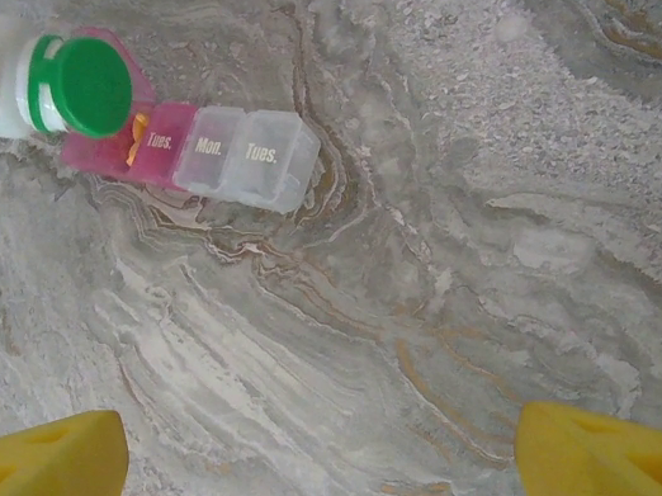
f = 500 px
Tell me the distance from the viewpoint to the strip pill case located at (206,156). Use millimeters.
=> 213
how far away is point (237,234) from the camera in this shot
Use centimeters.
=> 22.4
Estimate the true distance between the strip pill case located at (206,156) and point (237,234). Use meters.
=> 0.037
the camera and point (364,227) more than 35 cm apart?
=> no
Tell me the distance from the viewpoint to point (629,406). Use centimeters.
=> 14.9
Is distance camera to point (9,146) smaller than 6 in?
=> no
